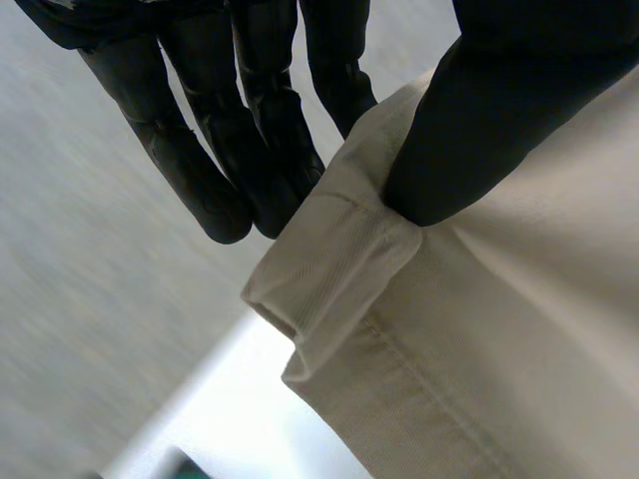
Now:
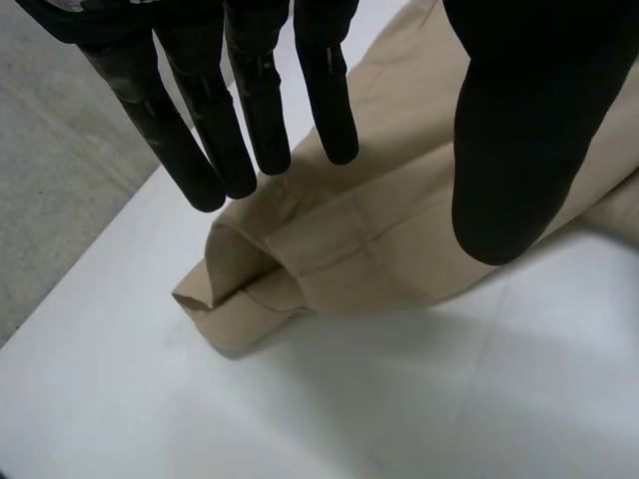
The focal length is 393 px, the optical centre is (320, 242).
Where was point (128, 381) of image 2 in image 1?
[333, 450]
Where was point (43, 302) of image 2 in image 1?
[227, 347]
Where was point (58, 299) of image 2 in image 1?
[242, 349]
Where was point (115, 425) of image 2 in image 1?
out of view
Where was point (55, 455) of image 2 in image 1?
out of view
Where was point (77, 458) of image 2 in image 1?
out of view
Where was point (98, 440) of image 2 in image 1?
out of view
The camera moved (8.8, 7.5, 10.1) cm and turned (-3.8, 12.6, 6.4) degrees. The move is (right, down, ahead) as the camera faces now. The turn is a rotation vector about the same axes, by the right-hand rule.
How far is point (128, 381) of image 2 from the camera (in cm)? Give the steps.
Match in image 1: (333, 450)
Lens distortion: small
Corrected for the turn = (333, 450) rotated by (3.8, -12.6, -6.4) degrees = (268, 422)
Parallax in x = 268 - 128 = 140 px
Pixels from centre = 268 - 320 = -52 px
Depth = (focal length · move right - pixels from centre · move ahead) / parallax = (393 · 8.8 - (-52) · 10.1) / 140 = (3458.4 - (-525.2)) / 140 = 3983.6 / 140 = 28.5 cm
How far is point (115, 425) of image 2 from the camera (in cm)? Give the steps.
Match in image 1: out of view, so can't triangulate
Depth ≈ 25.4 cm
